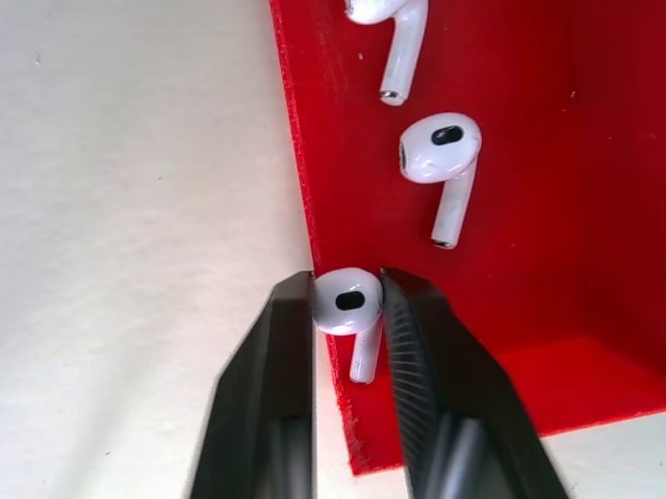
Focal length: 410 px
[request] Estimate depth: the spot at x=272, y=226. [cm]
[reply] 10.8 centimetres.
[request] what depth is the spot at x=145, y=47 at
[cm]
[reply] 10.1 centimetres.
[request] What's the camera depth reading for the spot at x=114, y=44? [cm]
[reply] 10.0 centimetres.
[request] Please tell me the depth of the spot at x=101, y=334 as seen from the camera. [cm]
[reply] 11.3 centimetres.
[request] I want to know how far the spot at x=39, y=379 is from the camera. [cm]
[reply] 11.5 centimetres.
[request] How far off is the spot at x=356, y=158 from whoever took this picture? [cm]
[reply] 10.4 centimetres.
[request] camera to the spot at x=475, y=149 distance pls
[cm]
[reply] 9.2 centimetres.
